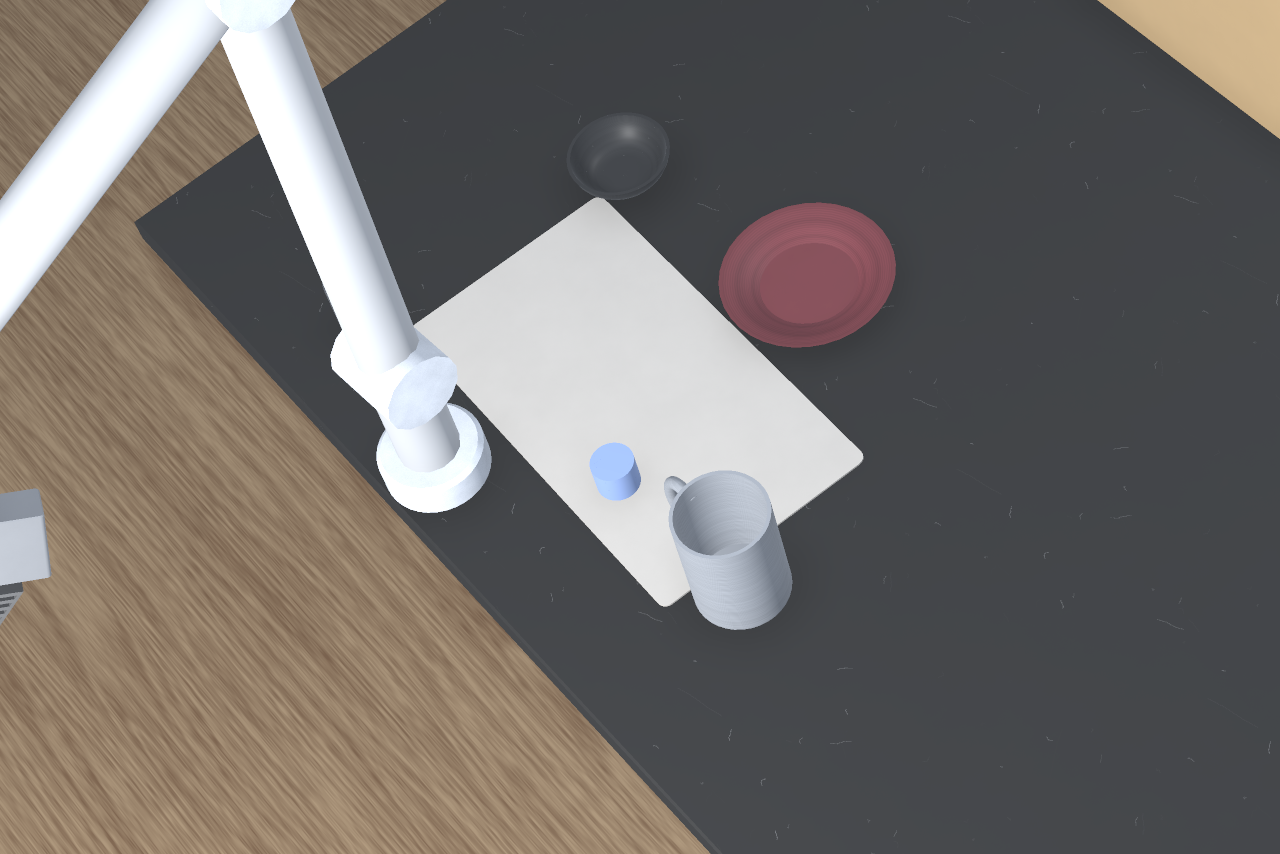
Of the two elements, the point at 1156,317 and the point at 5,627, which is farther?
the point at 5,627

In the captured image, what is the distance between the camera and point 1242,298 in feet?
8.121

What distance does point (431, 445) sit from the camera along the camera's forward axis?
246.1 centimetres

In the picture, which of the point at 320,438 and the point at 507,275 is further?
the point at 320,438

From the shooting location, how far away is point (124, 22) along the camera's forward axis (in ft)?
12.442

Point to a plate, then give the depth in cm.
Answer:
(807, 275), 256.1 cm

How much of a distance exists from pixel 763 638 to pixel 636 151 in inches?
19.61

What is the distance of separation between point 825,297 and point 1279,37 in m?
0.416

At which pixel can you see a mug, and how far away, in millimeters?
(724, 528), 2409 millimeters

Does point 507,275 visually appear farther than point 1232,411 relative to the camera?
Yes

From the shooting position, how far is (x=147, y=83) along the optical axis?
2029mm

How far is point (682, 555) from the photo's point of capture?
2.331m

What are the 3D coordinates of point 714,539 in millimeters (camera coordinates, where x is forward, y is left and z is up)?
(2416, -58, -87)

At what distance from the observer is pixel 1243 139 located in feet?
8.404

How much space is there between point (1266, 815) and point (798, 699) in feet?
1.175

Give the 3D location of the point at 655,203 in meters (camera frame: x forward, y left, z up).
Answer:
(2.641, -0.013, 0.189)

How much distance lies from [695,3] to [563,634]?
642 millimetres

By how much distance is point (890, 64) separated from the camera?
2677mm

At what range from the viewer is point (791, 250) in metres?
2.579
